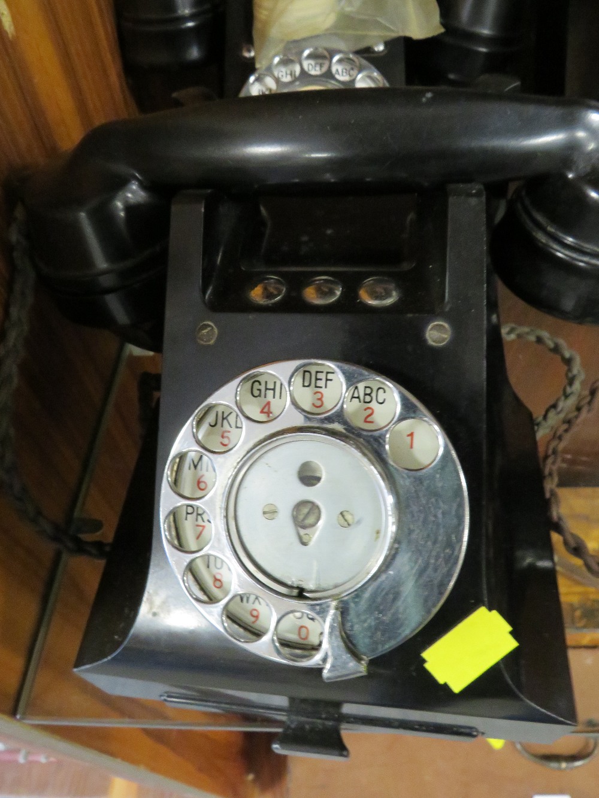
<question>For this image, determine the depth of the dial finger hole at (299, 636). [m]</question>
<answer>around 0.246 m</answer>
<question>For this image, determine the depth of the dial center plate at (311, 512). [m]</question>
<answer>around 0.245 m</answer>
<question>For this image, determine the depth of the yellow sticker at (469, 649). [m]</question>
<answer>around 0.238 m</answer>
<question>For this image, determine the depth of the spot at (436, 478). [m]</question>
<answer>around 0.242 m</answer>
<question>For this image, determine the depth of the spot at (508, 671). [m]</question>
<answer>around 0.239 m</answer>
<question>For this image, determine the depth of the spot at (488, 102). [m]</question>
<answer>around 0.247 m</answer>
